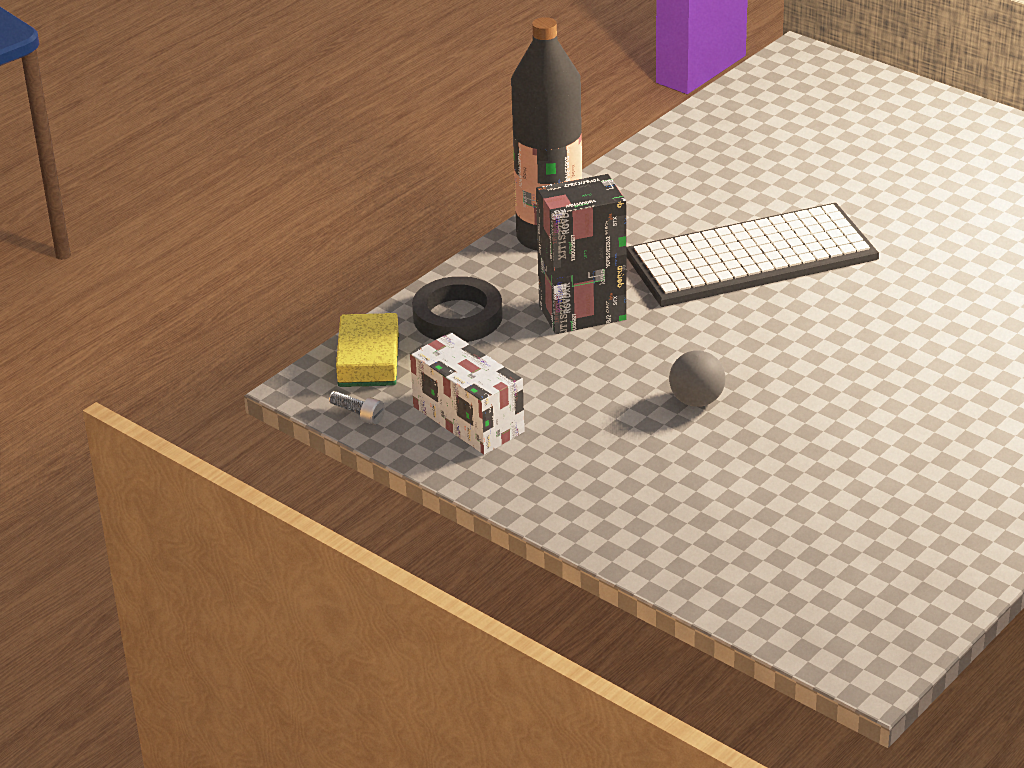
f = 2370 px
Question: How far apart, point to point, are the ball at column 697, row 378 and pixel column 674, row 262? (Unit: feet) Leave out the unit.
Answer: 1.0

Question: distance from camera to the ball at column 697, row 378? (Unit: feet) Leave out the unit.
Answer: 9.1

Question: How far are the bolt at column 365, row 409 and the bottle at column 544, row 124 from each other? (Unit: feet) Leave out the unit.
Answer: 1.5

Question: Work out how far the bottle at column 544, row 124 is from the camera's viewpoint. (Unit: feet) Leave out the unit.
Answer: 9.8

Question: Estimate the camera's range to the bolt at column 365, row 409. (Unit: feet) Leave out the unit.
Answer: 9.2

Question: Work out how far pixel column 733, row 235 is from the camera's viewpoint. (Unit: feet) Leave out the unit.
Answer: 10.1

